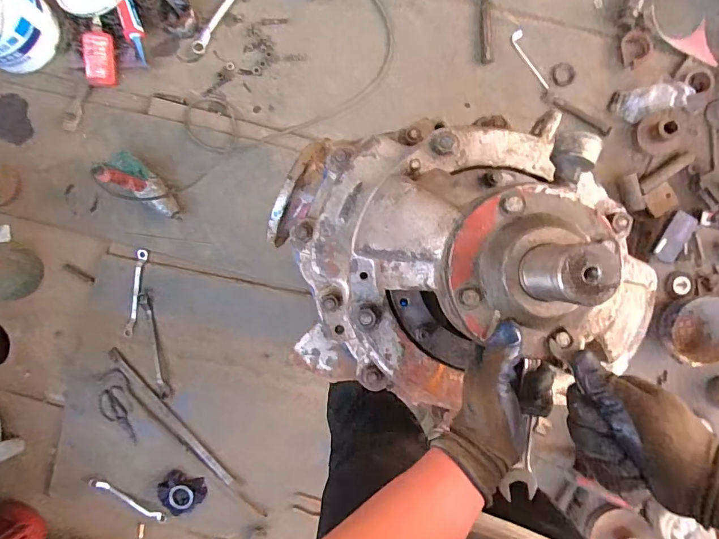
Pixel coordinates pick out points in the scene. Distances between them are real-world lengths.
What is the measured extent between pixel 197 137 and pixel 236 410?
0.828 meters

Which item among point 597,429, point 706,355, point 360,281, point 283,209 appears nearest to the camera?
point 597,429

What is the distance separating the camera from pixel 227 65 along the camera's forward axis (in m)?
1.357

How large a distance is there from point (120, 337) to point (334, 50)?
1063 mm

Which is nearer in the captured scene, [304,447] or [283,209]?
[283,209]

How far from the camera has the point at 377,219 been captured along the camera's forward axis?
18.50 inches

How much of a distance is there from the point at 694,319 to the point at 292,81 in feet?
4.276

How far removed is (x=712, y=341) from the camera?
1.158m

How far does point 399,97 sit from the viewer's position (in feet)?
4.386

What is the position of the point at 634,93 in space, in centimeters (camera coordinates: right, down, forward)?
(78.4, -50.0, 127.7)

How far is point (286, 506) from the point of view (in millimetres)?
1294

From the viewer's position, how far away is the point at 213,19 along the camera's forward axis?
1.367m

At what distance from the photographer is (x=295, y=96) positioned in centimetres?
137.1

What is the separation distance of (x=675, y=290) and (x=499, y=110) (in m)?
0.698

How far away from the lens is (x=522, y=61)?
1.317 metres

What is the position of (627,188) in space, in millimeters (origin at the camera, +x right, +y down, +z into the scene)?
(767, -232, 1285)

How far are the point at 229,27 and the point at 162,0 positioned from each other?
205 mm

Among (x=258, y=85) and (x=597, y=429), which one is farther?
(x=258, y=85)

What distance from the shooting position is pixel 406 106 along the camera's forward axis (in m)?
1.336

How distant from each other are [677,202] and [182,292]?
57.63 inches

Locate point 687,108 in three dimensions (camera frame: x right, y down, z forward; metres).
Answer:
(0.926, -0.453, 1.267)

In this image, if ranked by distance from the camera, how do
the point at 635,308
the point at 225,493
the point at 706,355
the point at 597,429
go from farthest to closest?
the point at 225,493, the point at 706,355, the point at 635,308, the point at 597,429

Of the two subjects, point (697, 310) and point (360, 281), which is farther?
point (697, 310)
